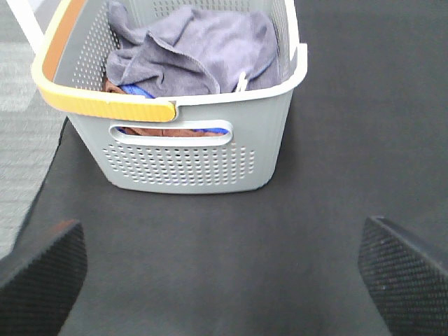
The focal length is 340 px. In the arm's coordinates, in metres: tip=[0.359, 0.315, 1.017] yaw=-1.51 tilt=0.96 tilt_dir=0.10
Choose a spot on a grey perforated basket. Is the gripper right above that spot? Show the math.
Grey perforated basket: at (189, 157)
Spot straight below the gripper: below the picture
Gap right in the picture ≈ -0.043 m
Gap up in the picture ≈ 0.165 m
Picture right, in the arm's axes = (cos(yaw), sin(yaw)) = (cos(-1.51), sin(-1.51)) = (0.061, -0.998)
Picture up, in the arm's axes = (-sin(yaw), cos(yaw)) = (0.998, 0.061)
Move = gap right · picture right + gap up · picture up = -0.043 · (0.061, -0.998) + 0.165 · (0.998, 0.061) = (0.162, 0.053) m
Goal = tip + move = (0.359, 0.315) + (0.162, 0.053) = (0.521, 0.368) m
Length of the move = √(0.162² + 0.053²) = 0.170 m
Lined up (within 0.02 m)? 0.170 ≥ 0.02, so no
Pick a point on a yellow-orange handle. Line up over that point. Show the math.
Yellow-orange handle: at (105, 101)
Spot straight below the gripper: below the picture
Gap right in the picture ≈ -0.104 m
Gap up in the picture ≈ 0.162 m
Picture right, in the arm's axes = (cos(yaw), sin(yaw)) = (cos(-1.51), sin(-1.51)) = (0.061, -0.998)
Picture up, in the arm's axes = (-sin(yaw), cos(yaw)) = (0.998, 0.061)
Move = gap right · picture right + gap up · picture up = -0.104 · (0.061, -0.998) + 0.162 · (0.998, 0.061) = (0.155, 0.114) m
Goal = tip + move = (0.359, 0.315) + (0.155, 0.114) = (0.514, 0.429) m
Length of the move = √(0.155² + 0.114²) = 0.192 m
Lined up before the move (within 0.02 m)? 0.192 ≥ 0.02, so no
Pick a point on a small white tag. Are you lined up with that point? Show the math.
Small white tag: at (243, 82)
Spot straight below the gripper: below the picture
Gap right in the picture ≈ 0.020 m
Gap up in the picture ≈ 0.301 m
Picture right, in the arm's axes = (cos(yaw), sin(yaw)) = (cos(-1.51), sin(-1.51)) = (0.061, -0.998)
Picture up, in the arm's axes = (-sin(yaw), cos(yaw)) = (0.998, 0.061)
Move = gap right · picture right + gap up · picture up = 0.020 · (0.061, -0.998) + 0.301 · (0.998, 0.061) = (0.302, -0.002) m
Goal = tip + move = (0.359, 0.315) + (0.302, -0.002) = (0.661, 0.313) m
Length of the move = √(0.302² + (-0.002)²) = 0.302 m
Lined up (within 0.02 m)? 0.302 ≥ 0.02, so no
